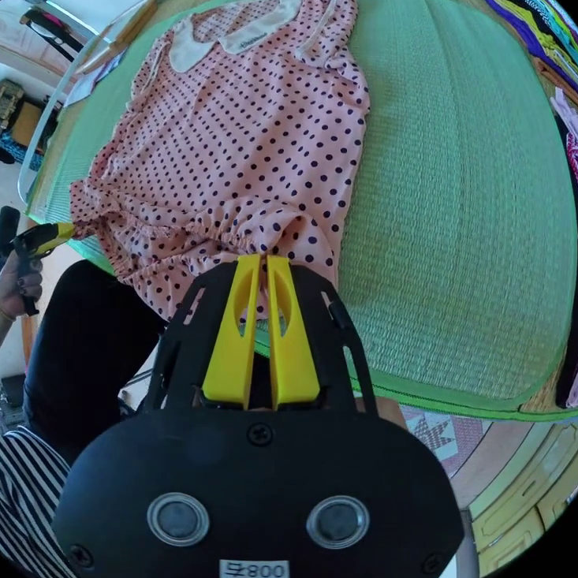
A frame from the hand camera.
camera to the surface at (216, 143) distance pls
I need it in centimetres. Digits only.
29.6
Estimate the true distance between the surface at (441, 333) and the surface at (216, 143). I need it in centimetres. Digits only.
42.5
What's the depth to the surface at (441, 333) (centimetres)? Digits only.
23.7
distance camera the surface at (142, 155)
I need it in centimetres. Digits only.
34.4
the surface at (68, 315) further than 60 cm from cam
No
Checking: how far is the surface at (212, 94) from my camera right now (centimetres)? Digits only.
30.3
